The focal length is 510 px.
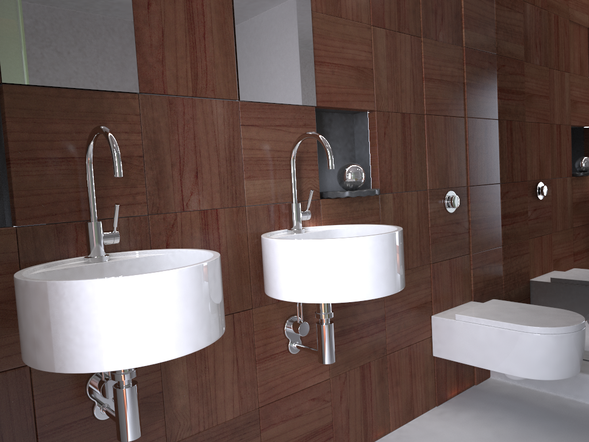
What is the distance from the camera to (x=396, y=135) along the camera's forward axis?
6.66 ft

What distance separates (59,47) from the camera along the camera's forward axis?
1.20 m

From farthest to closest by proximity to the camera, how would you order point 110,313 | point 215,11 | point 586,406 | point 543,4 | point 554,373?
point 543,4 → point 586,406 → point 554,373 → point 215,11 → point 110,313

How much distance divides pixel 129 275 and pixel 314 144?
0.98m

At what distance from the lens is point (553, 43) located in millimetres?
2316

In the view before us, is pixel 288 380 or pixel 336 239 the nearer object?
pixel 336 239

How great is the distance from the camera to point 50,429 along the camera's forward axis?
47.2 inches

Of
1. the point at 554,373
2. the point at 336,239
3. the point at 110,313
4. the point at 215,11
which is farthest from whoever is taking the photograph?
the point at 554,373

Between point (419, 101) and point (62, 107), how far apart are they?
1.43m

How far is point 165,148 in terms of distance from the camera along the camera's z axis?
138 centimetres

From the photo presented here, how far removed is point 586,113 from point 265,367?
177 centimetres

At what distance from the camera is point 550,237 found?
94.7 inches

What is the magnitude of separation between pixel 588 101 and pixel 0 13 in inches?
87.6

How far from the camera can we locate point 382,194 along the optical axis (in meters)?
1.99

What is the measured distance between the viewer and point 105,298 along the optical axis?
35.2 inches

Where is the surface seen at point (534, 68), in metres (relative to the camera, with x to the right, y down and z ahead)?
(1.12, -0.71, 2.39)

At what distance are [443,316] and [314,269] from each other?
3.53 feet

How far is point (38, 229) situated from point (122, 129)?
320mm

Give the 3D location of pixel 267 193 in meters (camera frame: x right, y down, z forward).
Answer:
(-0.08, -0.09, 1.61)

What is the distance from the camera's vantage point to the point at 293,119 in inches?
65.9

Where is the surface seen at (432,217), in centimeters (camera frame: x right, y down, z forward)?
(59, -1, 219)

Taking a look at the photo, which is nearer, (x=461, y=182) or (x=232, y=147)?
(x=232, y=147)

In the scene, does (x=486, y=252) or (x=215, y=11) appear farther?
(x=486, y=252)
